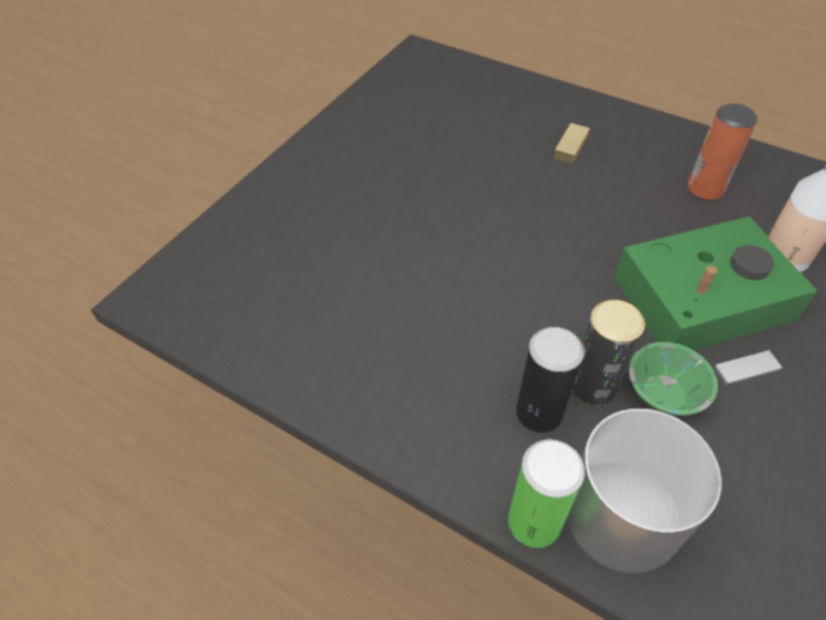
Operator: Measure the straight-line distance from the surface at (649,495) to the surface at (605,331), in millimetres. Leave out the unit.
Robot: 183
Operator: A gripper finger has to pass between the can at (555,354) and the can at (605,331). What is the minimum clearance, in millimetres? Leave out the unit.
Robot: 23
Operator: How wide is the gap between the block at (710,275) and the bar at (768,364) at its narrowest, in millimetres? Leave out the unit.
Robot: 30
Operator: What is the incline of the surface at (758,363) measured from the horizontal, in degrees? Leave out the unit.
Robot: 0
